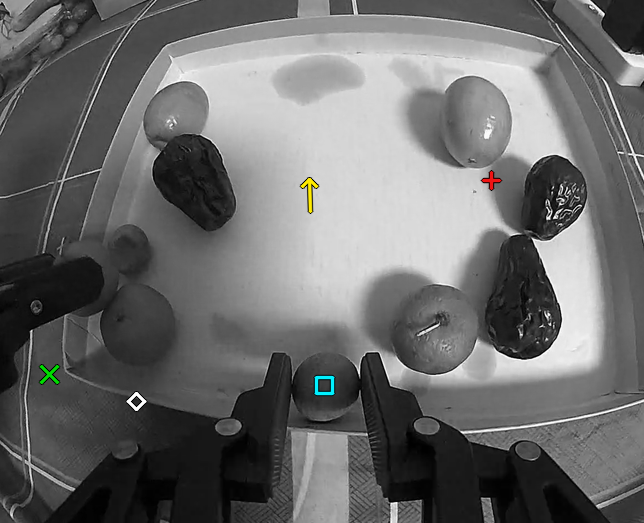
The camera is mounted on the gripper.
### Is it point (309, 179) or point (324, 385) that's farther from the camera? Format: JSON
{"value": "point (309, 179)"}

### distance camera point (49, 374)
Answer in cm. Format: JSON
{"value_cm": 15.9}

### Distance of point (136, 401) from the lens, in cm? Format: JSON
{"value_cm": 14.9}

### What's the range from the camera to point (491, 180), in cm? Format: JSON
{"value_cm": 16.3}

